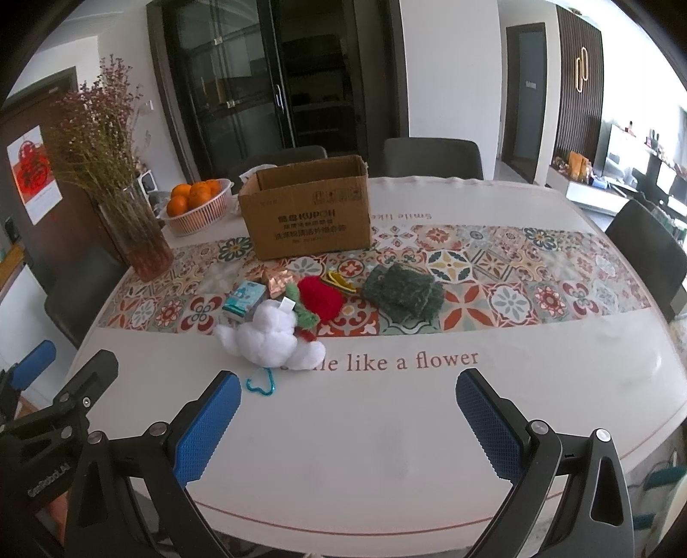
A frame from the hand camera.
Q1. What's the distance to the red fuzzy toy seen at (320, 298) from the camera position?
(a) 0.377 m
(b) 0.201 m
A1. a

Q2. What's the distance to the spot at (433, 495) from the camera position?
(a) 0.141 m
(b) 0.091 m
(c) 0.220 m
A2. c

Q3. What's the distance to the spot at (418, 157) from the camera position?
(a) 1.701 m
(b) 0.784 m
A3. b

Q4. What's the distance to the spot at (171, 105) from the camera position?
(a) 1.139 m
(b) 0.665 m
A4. a

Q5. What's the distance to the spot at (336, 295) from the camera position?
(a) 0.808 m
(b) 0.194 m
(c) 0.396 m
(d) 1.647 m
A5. c

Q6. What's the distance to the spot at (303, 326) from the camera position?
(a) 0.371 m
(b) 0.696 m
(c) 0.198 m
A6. a

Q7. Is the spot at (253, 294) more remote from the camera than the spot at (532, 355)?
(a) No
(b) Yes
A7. b

